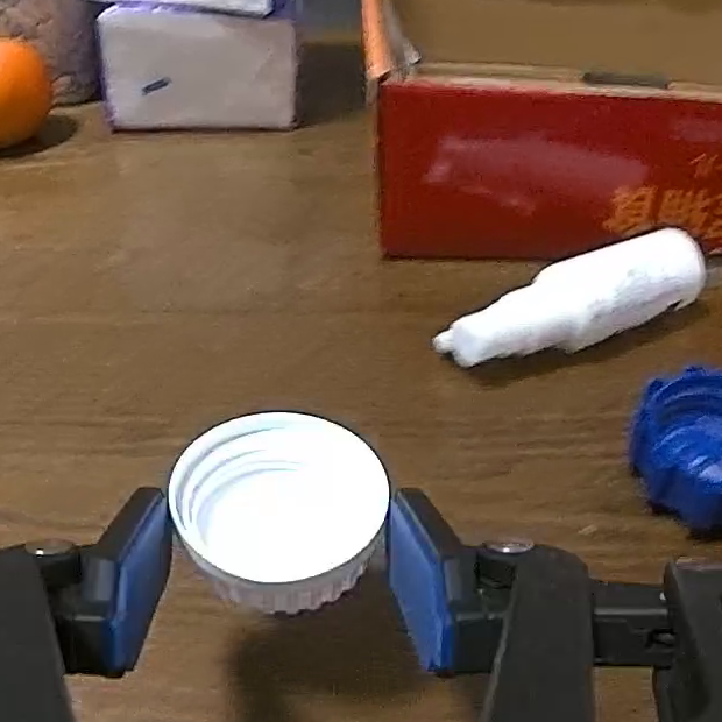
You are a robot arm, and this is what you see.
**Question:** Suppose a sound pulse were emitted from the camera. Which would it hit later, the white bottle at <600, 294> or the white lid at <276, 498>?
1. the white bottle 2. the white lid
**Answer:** 1. the white bottle

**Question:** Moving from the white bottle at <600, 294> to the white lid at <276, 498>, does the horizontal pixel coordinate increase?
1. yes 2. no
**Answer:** 2. no

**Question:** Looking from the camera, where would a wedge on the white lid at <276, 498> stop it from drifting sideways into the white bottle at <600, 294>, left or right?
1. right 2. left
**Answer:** 1. right

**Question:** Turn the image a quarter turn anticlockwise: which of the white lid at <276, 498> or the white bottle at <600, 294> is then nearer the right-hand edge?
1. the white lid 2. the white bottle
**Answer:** 1. the white lid

